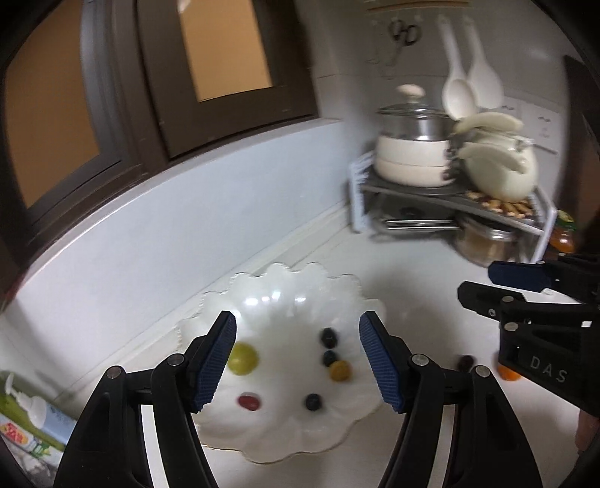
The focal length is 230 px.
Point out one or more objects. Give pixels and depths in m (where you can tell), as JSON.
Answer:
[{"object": "red fruit", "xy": [249, 402], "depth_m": 0.236}, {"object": "green grape", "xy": [243, 359], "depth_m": 0.264}, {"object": "dark fruit", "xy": [466, 362], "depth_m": 0.211}, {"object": "yellow fruit", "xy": [339, 371], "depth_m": 0.248}, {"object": "orange fruit", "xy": [508, 374]}, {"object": "white scalloped bowl", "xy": [302, 274], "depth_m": 0.353}]

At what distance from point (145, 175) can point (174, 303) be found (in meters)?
0.209

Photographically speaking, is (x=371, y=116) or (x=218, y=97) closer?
(x=218, y=97)

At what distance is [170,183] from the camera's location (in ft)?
0.877

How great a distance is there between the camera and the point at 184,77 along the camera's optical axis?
258 mm

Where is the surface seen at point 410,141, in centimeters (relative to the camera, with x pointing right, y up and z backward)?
(19.5, 19.5, -32.7)

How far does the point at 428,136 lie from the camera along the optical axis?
315mm

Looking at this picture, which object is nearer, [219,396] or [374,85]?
[219,396]

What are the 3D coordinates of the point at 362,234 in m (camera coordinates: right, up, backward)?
(0.150, 0.046, -0.516)

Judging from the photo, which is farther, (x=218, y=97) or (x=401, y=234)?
(x=401, y=234)

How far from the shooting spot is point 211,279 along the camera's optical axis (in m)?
0.368

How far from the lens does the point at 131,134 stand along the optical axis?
250 mm

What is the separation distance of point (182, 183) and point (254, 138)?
0.161 metres

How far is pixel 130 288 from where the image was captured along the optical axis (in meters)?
0.271

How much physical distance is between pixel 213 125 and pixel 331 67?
0.287m

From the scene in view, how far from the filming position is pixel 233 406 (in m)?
0.239

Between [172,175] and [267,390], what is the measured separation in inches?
12.53

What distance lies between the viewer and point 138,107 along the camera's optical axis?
0.234 m
